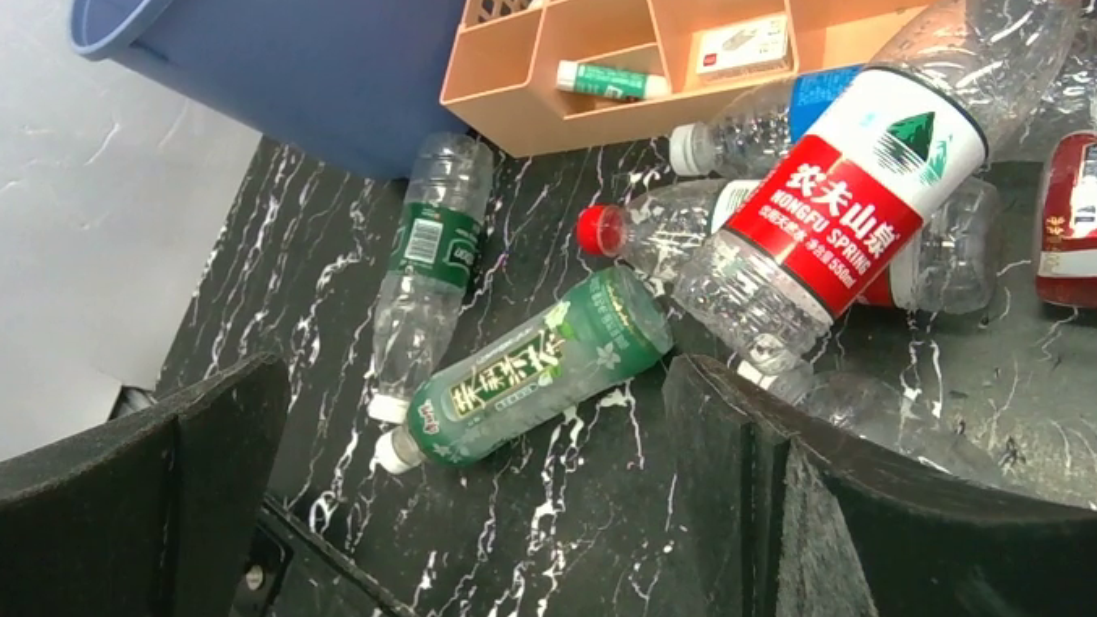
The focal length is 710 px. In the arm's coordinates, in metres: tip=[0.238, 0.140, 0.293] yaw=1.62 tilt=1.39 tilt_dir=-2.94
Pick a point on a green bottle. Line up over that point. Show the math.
Green bottle: at (595, 340)
Spot straight below the gripper: (845, 512)
Gap right in the picture ≈ -0.097 m
Gap up in the picture ≈ 0.098 m
Picture right, in the arm's axes = (cos(yaw), sin(yaw)) = (cos(1.62), sin(1.62)) = (-0.049, 0.999)
Picture up, in the arm's axes = (-sin(yaw), cos(yaw)) = (-0.999, -0.049)
Move = gap right × picture right + gap up × picture up = -0.097 × (-0.049, 0.999) + 0.098 × (-0.999, -0.049) = (-0.093, -0.102) m
Target = tip + move = (0.238, 0.140) + (-0.093, -0.102) = (0.145, 0.038) m
Distance to move = √((-0.093)² + (-0.102)²) = 0.138 m
Lined up before the move (within 0.02 m)? 0.138 ≥ 0.02, so no
